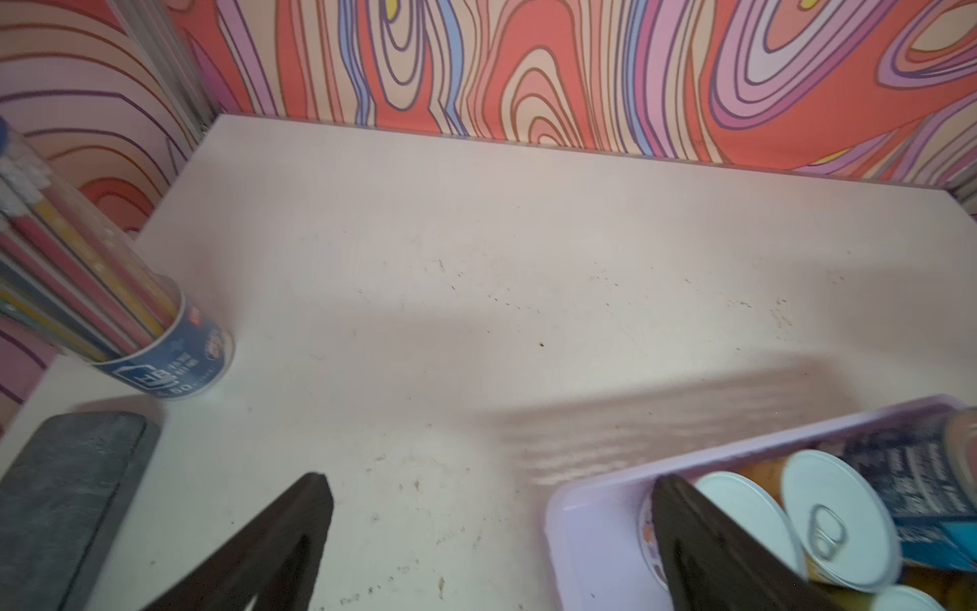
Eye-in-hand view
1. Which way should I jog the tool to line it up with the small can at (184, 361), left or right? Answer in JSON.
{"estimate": "left"}
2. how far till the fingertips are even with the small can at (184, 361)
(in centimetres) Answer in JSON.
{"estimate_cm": 14}
